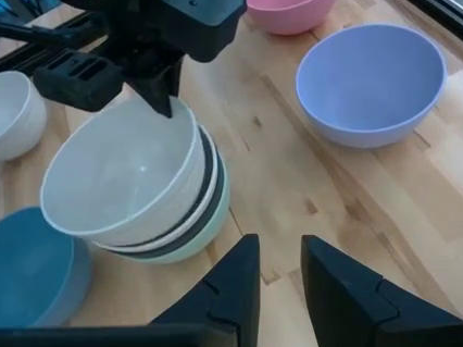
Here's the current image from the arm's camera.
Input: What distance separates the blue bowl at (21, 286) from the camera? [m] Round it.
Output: about 0.42 metres
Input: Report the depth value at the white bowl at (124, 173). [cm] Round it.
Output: about 37 centimetres
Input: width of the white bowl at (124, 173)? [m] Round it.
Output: about 0.15 metres
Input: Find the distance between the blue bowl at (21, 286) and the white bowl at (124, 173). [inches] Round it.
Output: about 8 inches
